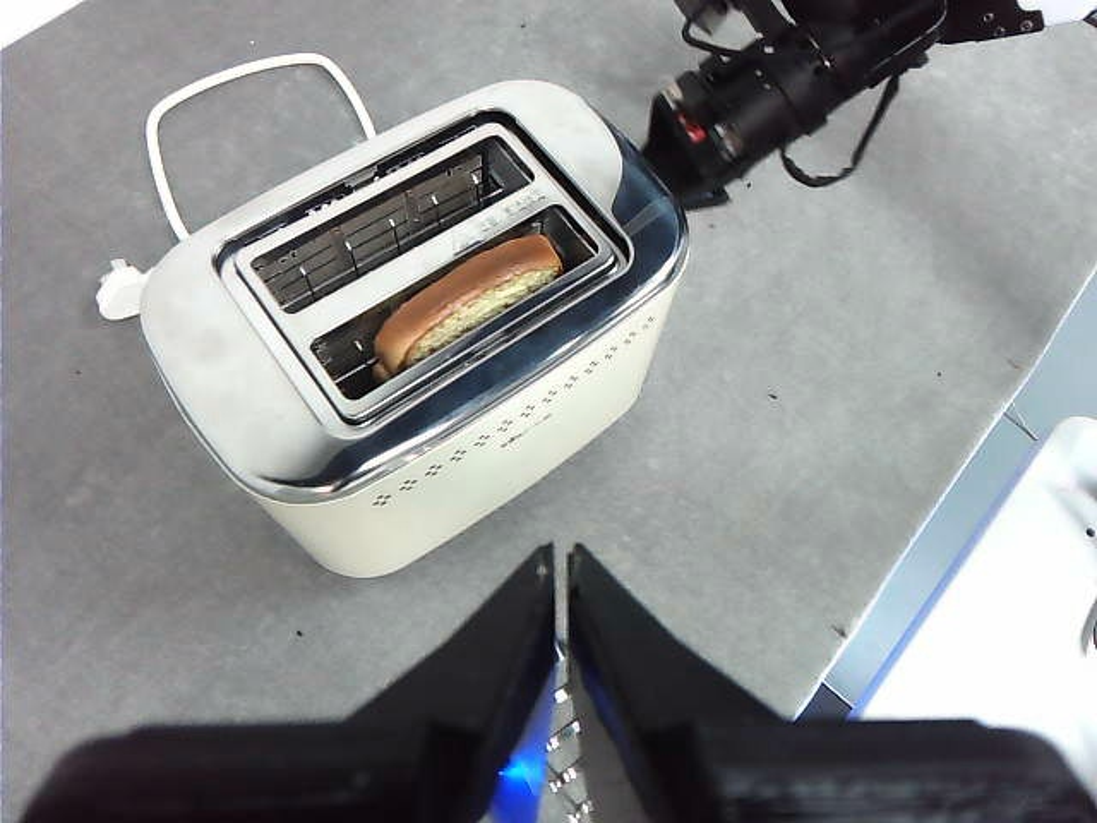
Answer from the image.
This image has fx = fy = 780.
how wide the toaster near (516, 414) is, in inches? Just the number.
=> 9.9
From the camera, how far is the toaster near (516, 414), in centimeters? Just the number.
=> 36.5
